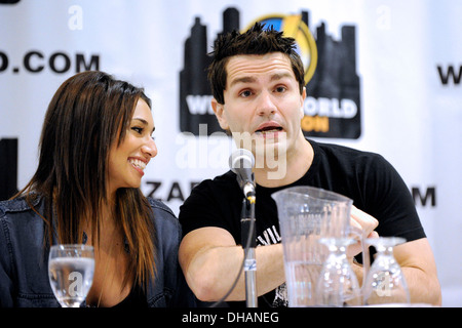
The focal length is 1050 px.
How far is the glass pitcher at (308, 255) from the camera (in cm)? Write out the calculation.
Opposite edges: (310, 186), (321, 305)
True size across the view ~ 16.3 cm
Apparent size = sqrt((321 - 310)**2 + (305 - 186)**2) = 120 px
Depth = focal length * true size / apparent size = 1050 * 16.3 / 120 = 142.6 cm
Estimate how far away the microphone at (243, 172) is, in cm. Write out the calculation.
Opposite edges: (247, 149), (249, 203)
True size across the view ~ 7.7 cm
Apparent size = sqrt((249 - 247)**2 + (203 - 149)**2) = 54 px
Depth = focal length * true size / apparent size = 1050 * 7.7 / 54 = 149.7 cm
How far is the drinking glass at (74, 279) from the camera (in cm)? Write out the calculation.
Opposite edges: (71, 244), (71, 307)
True size across the view ~ 8.7 cm
Apparent size = 307 - 244 = 63 px
Depth = focal length * true size / apparent size = 1050 * 8.7 / 63 = 145.0 cm
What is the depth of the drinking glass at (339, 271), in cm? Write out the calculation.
Opposite edges: (339, 237), (338, 307)
True size across the view ~ 9.3 cm
Apparent size = sqrt((339 - 338)**2 + (307 - 237)**2) = 70 px
Depth = focal length * true size / apparent size = 1050 * 9.3 / 70 = 139.5 cm
